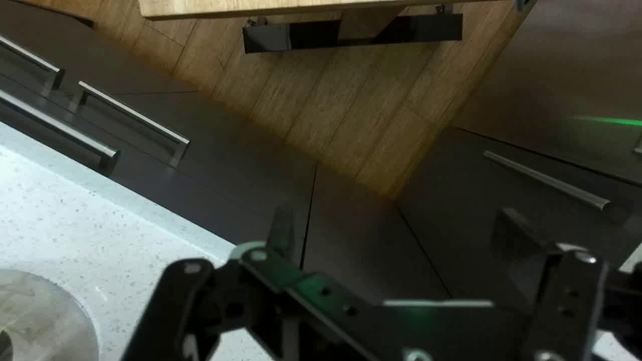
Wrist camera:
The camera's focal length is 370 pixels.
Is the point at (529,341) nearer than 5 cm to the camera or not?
No
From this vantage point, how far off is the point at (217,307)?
11 cm
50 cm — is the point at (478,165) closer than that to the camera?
No
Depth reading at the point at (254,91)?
118 cm
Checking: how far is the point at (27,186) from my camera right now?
32 cm
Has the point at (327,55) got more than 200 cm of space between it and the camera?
No
